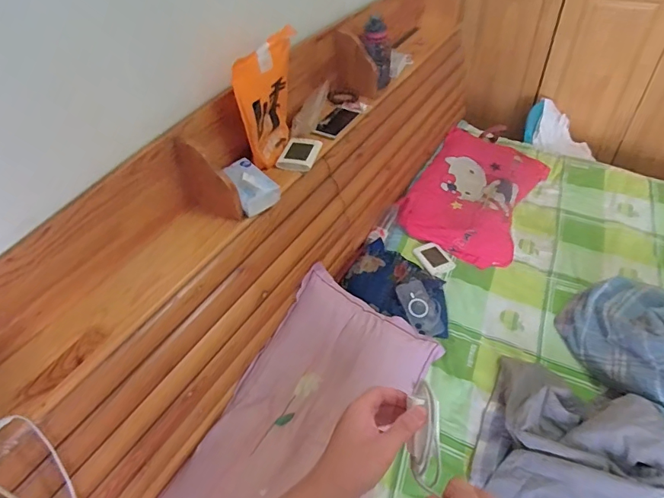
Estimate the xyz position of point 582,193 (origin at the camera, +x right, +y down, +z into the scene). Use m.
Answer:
(0.902, -0.198, 1.596)

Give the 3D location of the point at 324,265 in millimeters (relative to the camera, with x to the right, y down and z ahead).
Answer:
(-21, 48, 1295)

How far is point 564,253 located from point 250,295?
1.00 meters

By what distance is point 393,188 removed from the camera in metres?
1.54

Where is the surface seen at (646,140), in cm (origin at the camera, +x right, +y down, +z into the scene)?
(133.6, -46.0, 188.4)

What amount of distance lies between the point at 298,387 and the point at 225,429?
0.20 m

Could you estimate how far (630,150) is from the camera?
1957 mm

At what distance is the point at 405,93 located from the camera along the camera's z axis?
1472 mm

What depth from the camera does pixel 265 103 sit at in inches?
40.85

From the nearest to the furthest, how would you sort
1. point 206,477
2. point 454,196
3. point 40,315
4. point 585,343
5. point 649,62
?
point 40,315, point 206,477, point 585,343, point 454,196, point 649,62

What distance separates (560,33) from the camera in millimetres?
1827

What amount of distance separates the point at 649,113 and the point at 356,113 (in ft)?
4.41

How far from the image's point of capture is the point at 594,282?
1.29 m

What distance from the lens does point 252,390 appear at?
1.07 meters

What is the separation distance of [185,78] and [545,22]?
4.942ft

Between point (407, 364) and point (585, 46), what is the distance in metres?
1.56

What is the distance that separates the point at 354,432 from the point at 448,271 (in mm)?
1015

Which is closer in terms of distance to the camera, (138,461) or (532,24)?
(138,461)

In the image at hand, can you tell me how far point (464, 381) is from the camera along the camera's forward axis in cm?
113.2

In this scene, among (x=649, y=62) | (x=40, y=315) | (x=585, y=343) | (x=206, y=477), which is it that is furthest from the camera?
(x=649, y=62)

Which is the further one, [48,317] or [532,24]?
[532,24]

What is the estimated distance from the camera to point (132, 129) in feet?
3.28

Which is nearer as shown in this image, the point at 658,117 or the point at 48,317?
the point at 48,317
